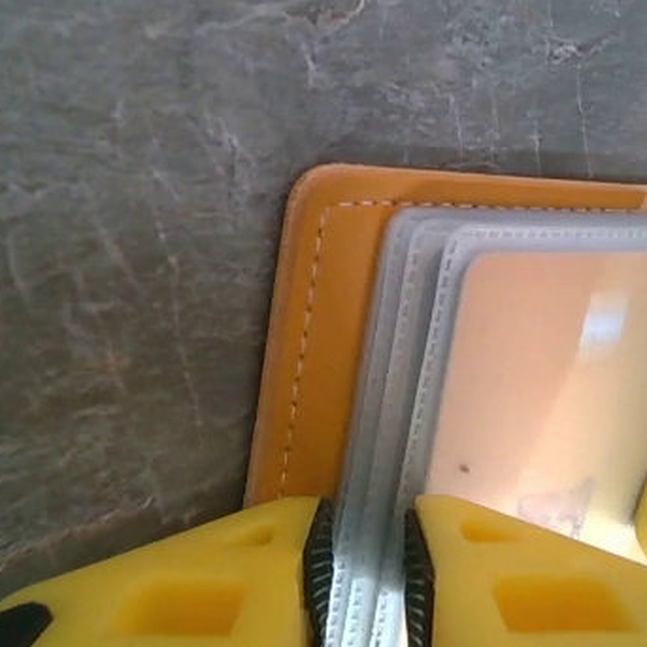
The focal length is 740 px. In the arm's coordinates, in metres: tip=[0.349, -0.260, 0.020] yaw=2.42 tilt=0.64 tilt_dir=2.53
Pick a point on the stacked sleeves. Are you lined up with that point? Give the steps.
Stacked sleeves: pixel (383, 366)
Where the gripper would land if lowered straight down: (364, 529)
Gap right in the picture ≈ 0.003 m
Gap up in the picture ≈ 0.022 m
Picture right, in the arm's axes = (cos(yaw), sin(yaw)) = (cos(2.42), sin(2.42)) = (-0.751, 0.661)
Picture up, in the arm's axes = (-sin(yaw), cos(yaw)) = (-0.661, -0.751)
Move = gap right · picture right + gap up · picture up = 0.003 · (-0.751, 0.661) + 0.022 · (-0.661, -0.751) = (-0.017, -0.015) m
Target = tip + move = (0.349, -0.260) + (-0.017, -0.015) = (0.332, -0.275) m
Distance to move = √((-0.017)² + (-0.015)²) = 0.023 m
Lined up (within 0.02 m)? 0.023 ≥ 0.02, so no
